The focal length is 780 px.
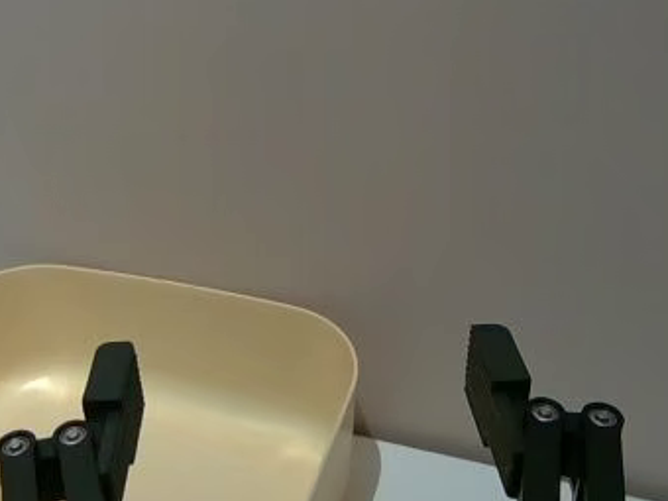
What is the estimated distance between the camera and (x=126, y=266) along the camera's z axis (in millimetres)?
453

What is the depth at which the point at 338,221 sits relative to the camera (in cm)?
39.4

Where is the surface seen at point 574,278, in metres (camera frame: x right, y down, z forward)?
(0.114, 0.012, 0.375)

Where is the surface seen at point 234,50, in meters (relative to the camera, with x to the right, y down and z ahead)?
(-0.047, -0.096, 0.360)

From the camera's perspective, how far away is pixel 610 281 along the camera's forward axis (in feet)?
1.217

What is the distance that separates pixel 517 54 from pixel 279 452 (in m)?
0.253

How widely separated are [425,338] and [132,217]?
17.5 cm

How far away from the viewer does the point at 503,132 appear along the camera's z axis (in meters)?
0.346

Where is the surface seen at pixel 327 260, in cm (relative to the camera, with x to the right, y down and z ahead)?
(-0.4, 0.5, 41.0)

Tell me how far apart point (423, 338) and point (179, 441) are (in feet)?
0.504

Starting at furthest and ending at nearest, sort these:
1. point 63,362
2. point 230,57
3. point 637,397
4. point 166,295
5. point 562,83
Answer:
1. point 63,362
2. point 166,295
3. point 637,397
4. point 230,57
5. point 562,83

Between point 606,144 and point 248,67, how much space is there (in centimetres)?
16.6

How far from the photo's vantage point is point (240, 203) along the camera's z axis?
1.331ft

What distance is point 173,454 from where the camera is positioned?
44.3cm

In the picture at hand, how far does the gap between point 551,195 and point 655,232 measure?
4.8 cm

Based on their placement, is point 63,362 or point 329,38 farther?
point 63,362

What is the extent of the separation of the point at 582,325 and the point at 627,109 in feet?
0.370

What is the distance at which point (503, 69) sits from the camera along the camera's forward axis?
0.332 meters

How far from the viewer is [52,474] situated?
14.8cm

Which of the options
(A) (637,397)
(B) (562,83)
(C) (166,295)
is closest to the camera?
(B) (562,83)

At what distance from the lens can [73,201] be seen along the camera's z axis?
438 millimetres

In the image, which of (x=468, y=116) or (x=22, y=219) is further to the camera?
(x=22, y=219)

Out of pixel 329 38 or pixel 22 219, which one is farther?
pixel 22 219
